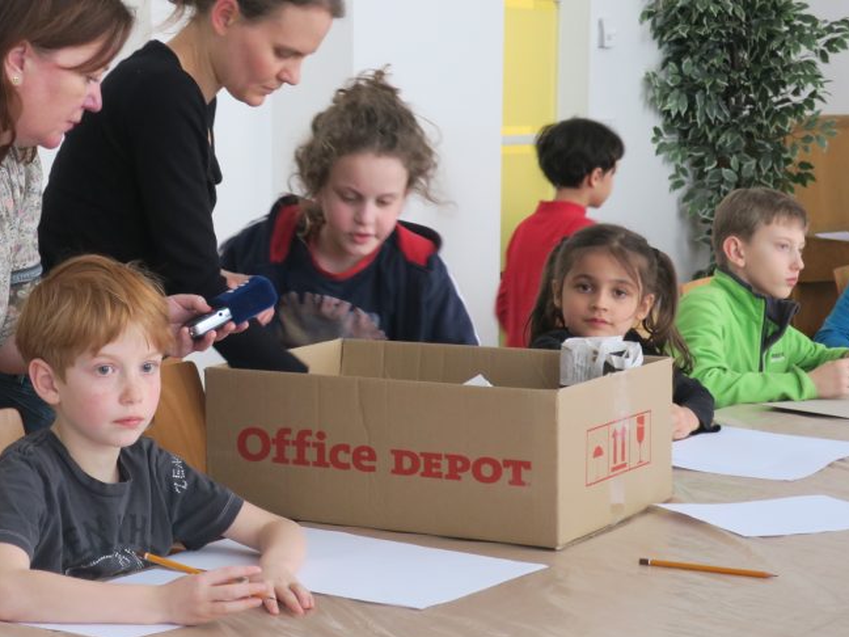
1. Is the cardboard box near (442, 442) bigger than the yellow pencil near (706, 568), or the other way around?
The cardboard box
2. Tell me the distance between the yellow pencil near (706, 568) and the cardboard box near (442, 442). Round it.
0.4 m
